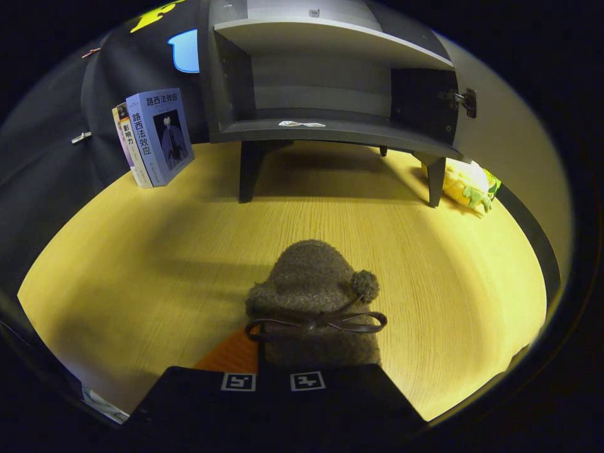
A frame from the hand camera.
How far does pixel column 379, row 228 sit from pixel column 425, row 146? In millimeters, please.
Around 141 mm, point to point.
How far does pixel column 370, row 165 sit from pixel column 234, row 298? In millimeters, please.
Around 411 mm, point to point.
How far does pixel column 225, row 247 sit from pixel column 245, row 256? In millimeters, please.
Around 29 mm, point to point.
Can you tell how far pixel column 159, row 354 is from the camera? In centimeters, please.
11.3 cm.
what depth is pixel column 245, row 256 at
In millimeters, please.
214 mm.
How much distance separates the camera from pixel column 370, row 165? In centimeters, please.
42.9 cm.
